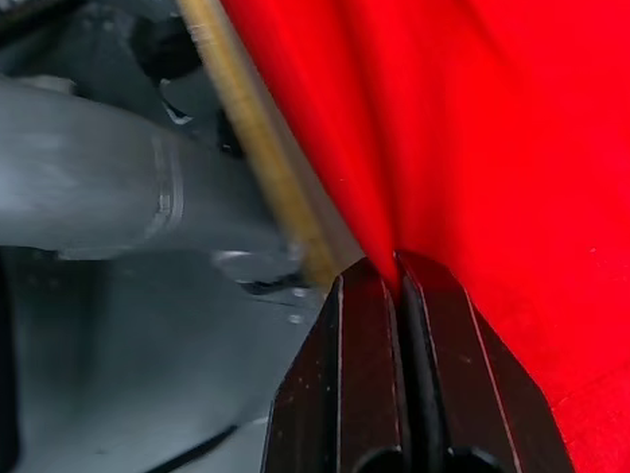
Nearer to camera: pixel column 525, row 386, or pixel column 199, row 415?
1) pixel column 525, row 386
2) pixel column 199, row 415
1)

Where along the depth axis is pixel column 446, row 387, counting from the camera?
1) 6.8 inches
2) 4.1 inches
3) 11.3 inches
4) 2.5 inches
4)

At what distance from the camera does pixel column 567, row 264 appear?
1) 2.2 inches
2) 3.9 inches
2)

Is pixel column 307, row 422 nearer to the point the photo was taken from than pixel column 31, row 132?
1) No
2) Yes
2)

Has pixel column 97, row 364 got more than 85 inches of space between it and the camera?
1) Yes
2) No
2)

